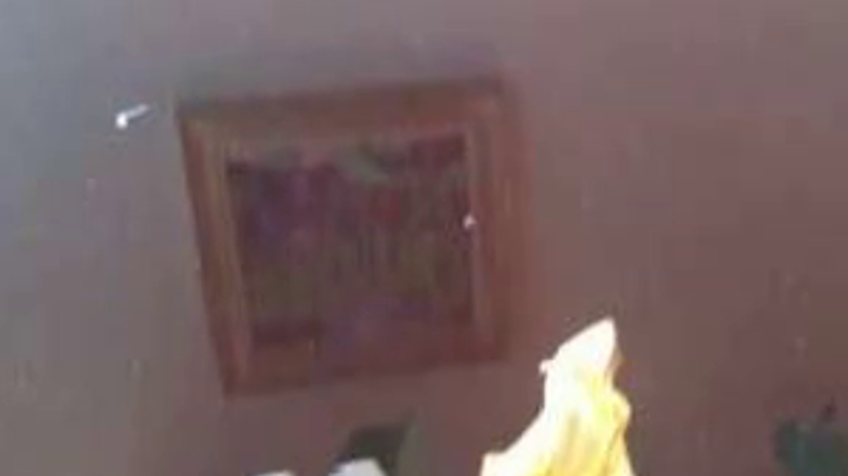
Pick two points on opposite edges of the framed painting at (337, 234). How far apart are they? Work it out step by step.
Physical span ~ 10.8 cm
Edges: (199, 250), (512, 216)
Span in pixels = sqrt((512 - 199)**2 + (250 - 216)**2) = 315 px
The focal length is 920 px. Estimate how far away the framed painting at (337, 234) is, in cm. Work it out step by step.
Distance from the camera = focal length * physical span / span in pixels = 920 * 10.8 / 315 = 31.5 cm
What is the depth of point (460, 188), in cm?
34.1
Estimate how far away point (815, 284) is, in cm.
29.7
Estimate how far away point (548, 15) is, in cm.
45.3
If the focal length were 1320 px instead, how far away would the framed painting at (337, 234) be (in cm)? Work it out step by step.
Distance from the camera = focal length * physical span / span in pixels = 1320 * 10.8 / 315 = 45.3 cm
